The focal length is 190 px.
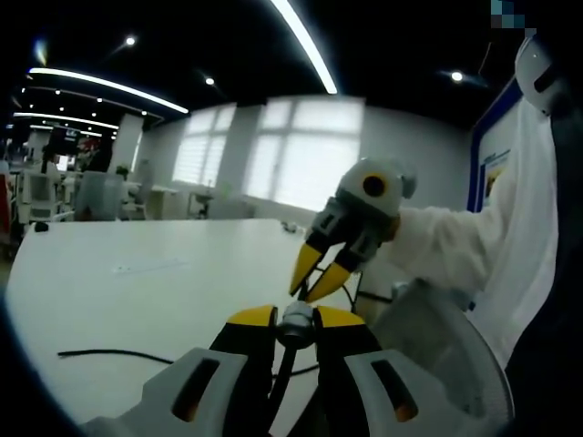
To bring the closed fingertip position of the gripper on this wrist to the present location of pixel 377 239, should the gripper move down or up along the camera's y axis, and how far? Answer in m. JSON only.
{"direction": "up", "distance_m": 0.037}

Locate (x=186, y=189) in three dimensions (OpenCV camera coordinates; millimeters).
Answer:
(-2151, -600, 3390)

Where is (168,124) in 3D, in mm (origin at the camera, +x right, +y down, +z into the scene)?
(-3165, -2419, 3680)

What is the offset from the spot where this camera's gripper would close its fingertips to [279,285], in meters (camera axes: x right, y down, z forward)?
(-0.055, 0.168, 0.523)

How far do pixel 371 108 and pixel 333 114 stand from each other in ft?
1.76

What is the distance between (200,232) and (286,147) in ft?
6.50

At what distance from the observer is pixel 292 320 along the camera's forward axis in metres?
0.09

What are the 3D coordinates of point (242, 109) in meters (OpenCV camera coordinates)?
(-0.893, -1.915, 2.878)

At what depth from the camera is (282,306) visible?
51.1cm

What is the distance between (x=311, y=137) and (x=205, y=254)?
7.421 feet

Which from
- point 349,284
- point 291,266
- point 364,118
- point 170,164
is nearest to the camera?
point 349,284

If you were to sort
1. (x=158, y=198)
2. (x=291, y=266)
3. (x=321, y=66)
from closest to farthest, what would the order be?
(x=291, y=266), (x=321, y=66), (x=158, y=198)

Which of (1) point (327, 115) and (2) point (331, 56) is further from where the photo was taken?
(1) point (327, 115)

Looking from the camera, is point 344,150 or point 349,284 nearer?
point 349,284

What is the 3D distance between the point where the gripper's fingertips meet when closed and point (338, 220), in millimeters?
117

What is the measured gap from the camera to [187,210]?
3023 mm

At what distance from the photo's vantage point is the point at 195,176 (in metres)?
3.30

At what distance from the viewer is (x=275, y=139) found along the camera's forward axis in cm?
268.2

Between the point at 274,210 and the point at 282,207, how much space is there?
13.7 cm

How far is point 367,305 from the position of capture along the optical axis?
199.6cm

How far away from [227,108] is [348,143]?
7.650 ft

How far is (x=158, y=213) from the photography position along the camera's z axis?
104.01 inches

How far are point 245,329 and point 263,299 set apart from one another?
19.16 inches

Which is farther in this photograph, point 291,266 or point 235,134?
point 235,134

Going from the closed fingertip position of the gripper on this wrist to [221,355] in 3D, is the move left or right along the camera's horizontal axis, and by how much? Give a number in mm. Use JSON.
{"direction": "left", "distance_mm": 32}

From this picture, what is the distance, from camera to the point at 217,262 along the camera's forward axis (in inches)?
27.28

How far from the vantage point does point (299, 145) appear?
100.66 inches
